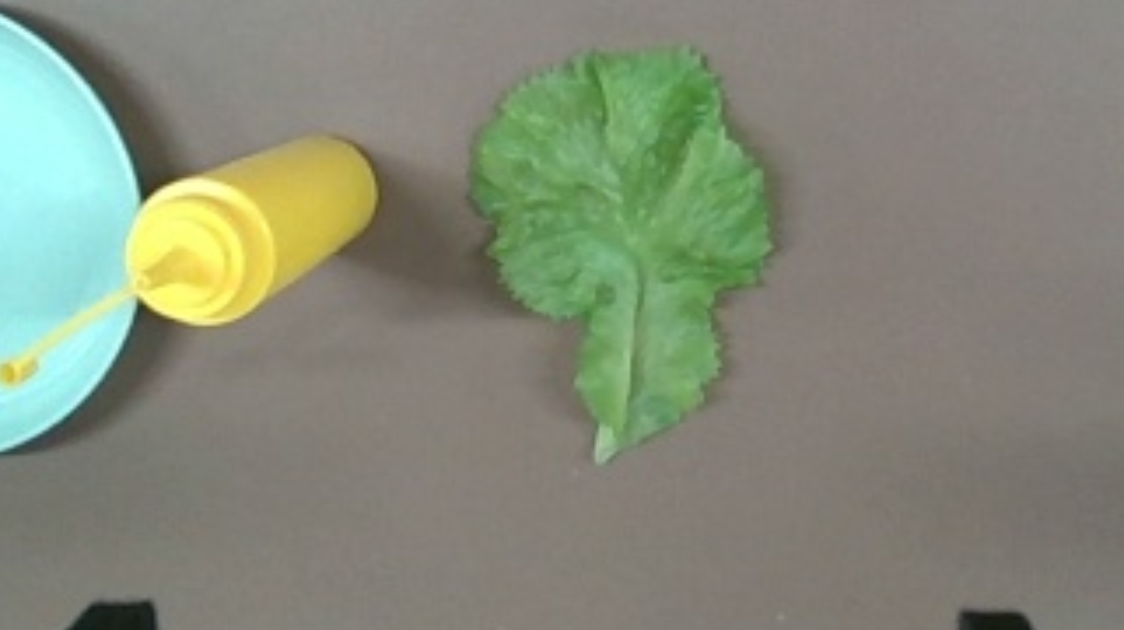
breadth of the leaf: 11.1 centimeters.
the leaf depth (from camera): 54.5 centimeters.
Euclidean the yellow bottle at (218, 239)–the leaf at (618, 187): 17.5 centimeters.
